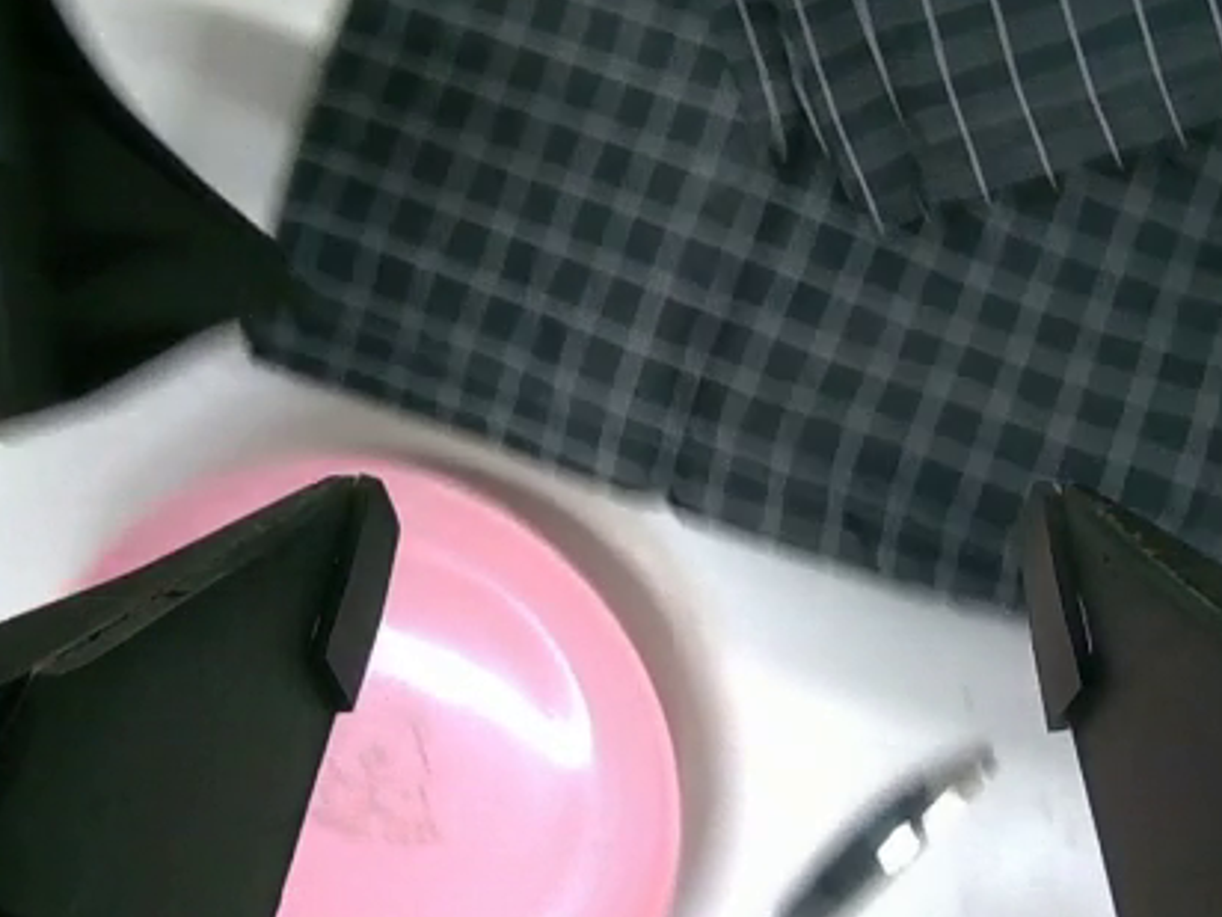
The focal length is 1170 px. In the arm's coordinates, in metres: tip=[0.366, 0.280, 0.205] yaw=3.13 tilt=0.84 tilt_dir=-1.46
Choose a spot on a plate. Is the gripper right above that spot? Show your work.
Plate: pixel (479, 885)
Where the gripper would land: (817, 397)
Gap right in the picture ≈ -0.105 m
Gap up in the picture ≈ -0.153 m
Picture right, in the arm's axes = (cos(yaw), sin(yaw)) = (cos(3.13), sin(3.13)) = (-1.000, 0.012)
Picture up, in the arm's axes = (-sin(yaw), cos(yaw)) = (-0.012, -1.000)
Move = gap right · picture right + gap up · picture up = -0.105 · (-1.000, 0.012) + (-0.153) · (-0.012, -1.000) = (0.107, 0.152) m
New position = tip + move = (0.366, 0.280) + (0.107, 0.152) = (0.473, 0.432) m
Length of the move = √(0.107² + 0.152²) = 0.186 m
Lined up (within 0.02 m)? 0.186 ≥ 0.02, so no
